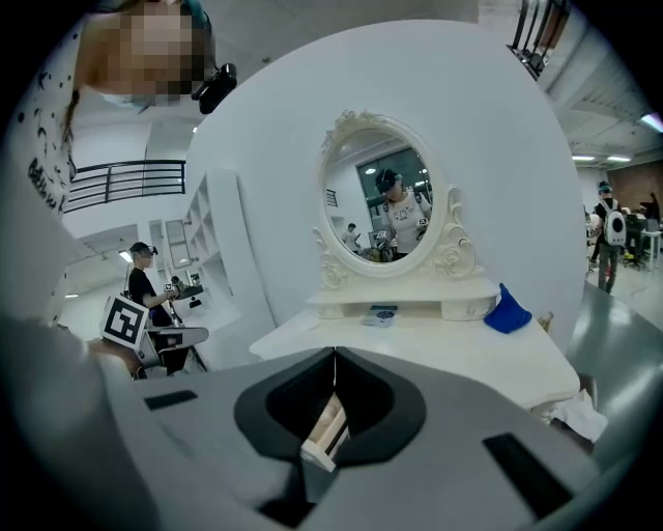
So which is further, the spot at pixel x=217, y=338 or the spot at pixel x=405, y=204?
The spot at pixel x=217, y=338
I need to know if the spot at pixel x=322, y=227 is closer than 22 in to the camera. (Y/N)
N
How far back from the lens is the spot at pixel x=251, y=183?
39.5 in
Estimate the real-world distance between the spot at pixel x=217, y=338 and the spot at pixel x=251, y=183.
44.5 in
Need depth of the spot at pixel x=444, y=361 from the camera.
11.5 in
Tell me the distance between the spot at pixel x=280, y=297 and the spot at pixel x=405, y=204.
38.6 in
